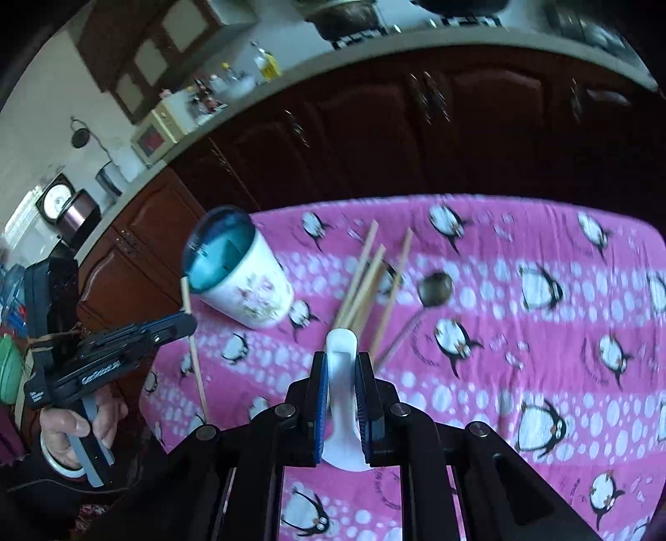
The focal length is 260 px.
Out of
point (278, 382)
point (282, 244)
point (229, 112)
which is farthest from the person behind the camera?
point (229, 112)

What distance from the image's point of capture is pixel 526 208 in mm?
224

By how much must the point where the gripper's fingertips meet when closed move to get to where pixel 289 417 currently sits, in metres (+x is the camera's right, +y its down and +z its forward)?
(-0.015, 0.002, -0.055)

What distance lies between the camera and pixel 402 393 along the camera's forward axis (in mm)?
226

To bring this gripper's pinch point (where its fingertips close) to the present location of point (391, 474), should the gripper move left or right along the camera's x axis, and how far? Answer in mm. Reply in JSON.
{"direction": "right", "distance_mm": 48}

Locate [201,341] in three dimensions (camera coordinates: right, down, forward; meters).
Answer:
(-0.227, 0.077, 0.388)

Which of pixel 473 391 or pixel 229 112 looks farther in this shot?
pixel 229 112

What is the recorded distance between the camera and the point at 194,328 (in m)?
0.200

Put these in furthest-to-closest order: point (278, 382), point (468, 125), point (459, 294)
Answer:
point (468, 125) → point (278, 382) → point (459, 294)

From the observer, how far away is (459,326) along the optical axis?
24.1 cm

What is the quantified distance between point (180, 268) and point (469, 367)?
4.366 feet

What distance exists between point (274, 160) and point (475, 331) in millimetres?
888

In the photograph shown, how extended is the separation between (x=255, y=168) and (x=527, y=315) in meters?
1.001

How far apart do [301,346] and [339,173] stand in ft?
2.290

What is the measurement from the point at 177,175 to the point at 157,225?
279 millimetres

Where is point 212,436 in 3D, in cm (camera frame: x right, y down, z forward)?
(-3.7, 4.2, 6.3)

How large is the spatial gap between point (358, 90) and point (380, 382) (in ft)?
2.421

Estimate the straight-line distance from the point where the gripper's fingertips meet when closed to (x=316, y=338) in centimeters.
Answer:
17.7

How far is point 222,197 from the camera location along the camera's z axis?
1.094 meters

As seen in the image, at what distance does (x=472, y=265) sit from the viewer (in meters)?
0.261

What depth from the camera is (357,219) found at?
0.339 meters

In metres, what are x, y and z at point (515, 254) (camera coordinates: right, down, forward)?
(0.198, -0.045, 0.231)

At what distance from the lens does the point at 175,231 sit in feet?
3.566

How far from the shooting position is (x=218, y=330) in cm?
38.6

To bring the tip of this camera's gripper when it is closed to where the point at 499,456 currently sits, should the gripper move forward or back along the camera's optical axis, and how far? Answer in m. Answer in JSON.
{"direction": "back", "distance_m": 0.078}

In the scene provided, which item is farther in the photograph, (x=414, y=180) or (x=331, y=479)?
(x=414, y=180)

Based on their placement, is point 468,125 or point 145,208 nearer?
point 468,125
